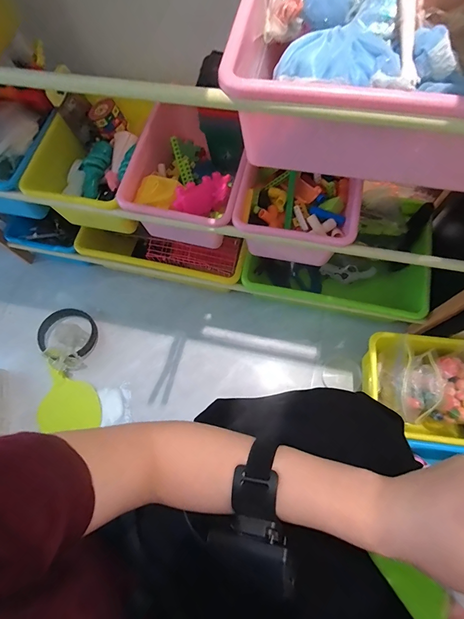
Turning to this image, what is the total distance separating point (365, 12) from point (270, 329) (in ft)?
1.90

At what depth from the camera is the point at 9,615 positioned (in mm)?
153

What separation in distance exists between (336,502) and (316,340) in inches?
21.58

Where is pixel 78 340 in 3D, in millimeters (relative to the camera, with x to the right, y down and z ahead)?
(-378, 76, 782)

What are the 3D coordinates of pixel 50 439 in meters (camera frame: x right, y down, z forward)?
(-0.127, 0.091, 0.221)

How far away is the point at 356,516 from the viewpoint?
0.22 metres

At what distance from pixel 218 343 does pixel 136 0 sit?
840 millimetres

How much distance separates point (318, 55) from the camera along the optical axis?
305 mm

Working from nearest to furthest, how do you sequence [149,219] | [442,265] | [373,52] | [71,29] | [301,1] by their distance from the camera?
[373,52] → [301,1] → [442,265] → [149,219] → [71,29]

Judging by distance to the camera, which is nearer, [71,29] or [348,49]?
[348,49]

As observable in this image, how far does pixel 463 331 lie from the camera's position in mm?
599

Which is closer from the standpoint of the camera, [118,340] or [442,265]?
[442,265]

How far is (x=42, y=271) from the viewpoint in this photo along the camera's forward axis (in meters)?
0.88

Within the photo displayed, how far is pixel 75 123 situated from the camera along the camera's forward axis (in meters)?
0.63

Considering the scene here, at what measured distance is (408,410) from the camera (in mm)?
582

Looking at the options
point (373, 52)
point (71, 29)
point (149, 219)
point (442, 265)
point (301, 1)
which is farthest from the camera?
point (71, 29)

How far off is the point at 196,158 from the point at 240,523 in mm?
635

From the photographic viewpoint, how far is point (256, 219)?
53.4 cm

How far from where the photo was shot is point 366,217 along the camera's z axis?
694 mm

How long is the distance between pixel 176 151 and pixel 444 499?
0.61 meters

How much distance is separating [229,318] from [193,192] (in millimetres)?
349

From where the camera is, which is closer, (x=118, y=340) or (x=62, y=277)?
(x=118, y=340)

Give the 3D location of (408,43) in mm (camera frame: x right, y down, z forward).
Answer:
(162, -244, 292)
